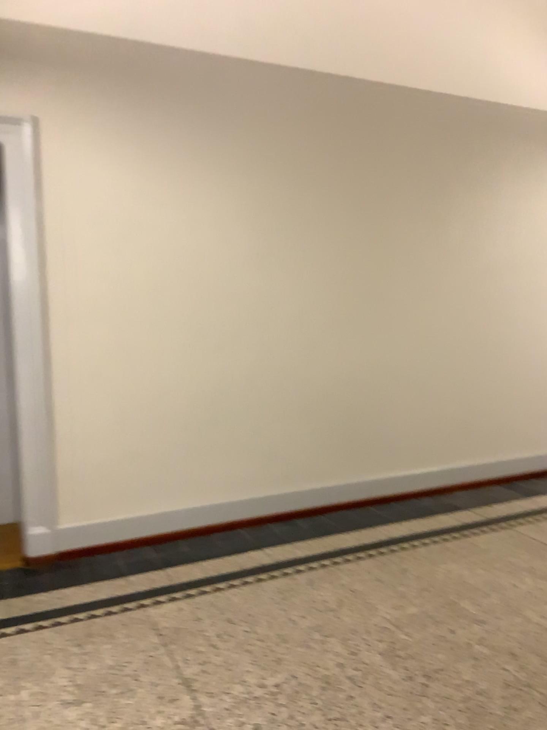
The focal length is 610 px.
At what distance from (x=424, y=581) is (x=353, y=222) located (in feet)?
7.90

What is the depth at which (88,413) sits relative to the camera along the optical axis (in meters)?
3.61

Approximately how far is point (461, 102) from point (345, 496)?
3.06 meters

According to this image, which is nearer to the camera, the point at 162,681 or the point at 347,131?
the point at 162,681

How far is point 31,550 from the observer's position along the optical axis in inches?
138

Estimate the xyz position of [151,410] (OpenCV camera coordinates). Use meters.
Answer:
(-0.77, 0.30, 3.78)

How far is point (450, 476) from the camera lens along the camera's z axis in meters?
4.84

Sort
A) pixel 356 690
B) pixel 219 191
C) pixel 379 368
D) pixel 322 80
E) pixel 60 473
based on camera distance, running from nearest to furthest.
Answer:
pixel 356 690 < pixel 60 473 < pixel 219 191 < pixel 322 80 < pixel 379 368

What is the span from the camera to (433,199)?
4.59 m

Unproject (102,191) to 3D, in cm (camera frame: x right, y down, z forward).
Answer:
(-100, -100, 354)

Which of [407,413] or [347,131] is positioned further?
[407,413]

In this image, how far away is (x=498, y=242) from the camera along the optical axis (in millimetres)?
4898

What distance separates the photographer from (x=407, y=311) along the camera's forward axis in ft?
15.0

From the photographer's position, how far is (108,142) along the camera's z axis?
3.53 m

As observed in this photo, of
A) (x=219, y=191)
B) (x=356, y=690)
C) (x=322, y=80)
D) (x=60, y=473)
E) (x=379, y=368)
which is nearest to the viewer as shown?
(x=356, y=690)

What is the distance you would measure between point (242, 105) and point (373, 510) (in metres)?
2.86

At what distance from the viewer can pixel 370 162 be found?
432 centimetres

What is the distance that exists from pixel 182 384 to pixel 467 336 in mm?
2363

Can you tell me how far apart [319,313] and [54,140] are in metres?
1.97

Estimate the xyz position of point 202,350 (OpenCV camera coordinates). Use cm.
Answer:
(-46, -8, 389)

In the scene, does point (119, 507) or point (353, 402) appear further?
point (353, 402)

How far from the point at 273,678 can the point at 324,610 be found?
0.60 m

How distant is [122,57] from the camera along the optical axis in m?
3.54
